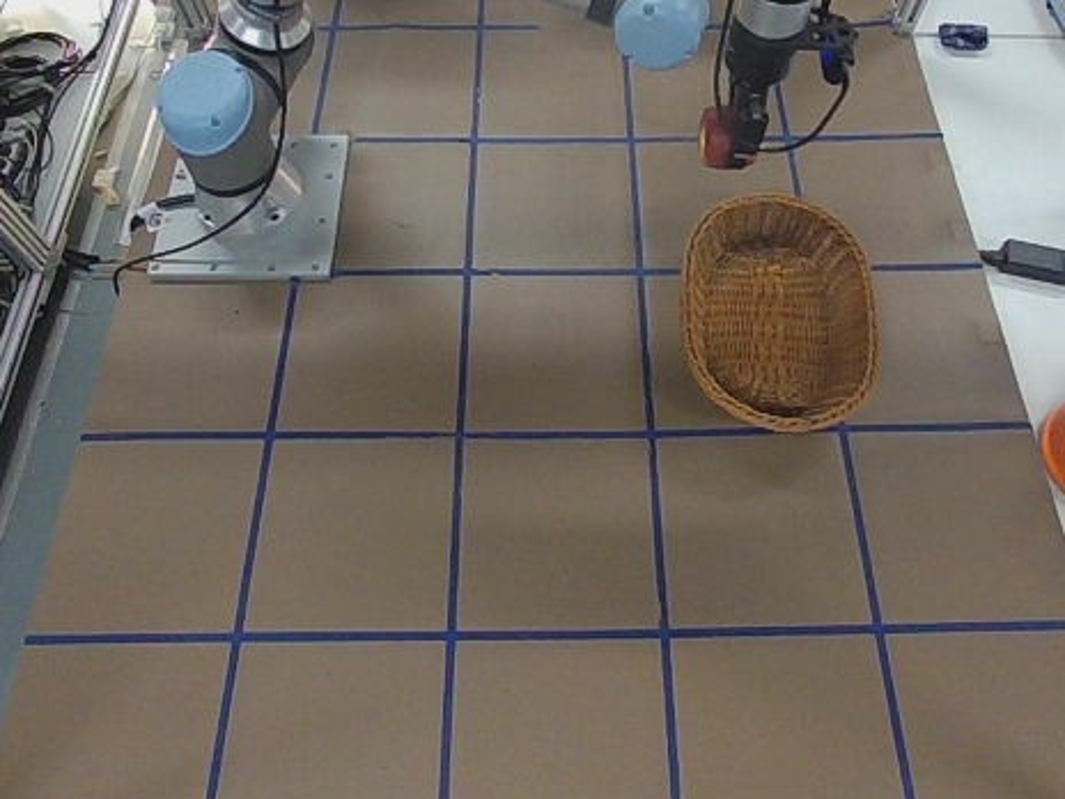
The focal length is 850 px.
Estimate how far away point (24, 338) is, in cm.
191.1
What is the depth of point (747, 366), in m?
1.09
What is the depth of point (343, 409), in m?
1.08
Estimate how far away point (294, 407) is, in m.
1.08
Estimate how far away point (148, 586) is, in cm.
97.5
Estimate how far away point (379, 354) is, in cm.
112.0
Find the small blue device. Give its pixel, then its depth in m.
(951, 35), 1.494 m
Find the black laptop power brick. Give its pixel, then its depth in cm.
(1052, 265), 124.8 cm
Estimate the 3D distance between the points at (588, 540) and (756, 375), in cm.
30.2
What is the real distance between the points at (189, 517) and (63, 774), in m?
0.28
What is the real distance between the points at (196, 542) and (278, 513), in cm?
9.9
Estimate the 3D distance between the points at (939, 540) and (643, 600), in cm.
35.7
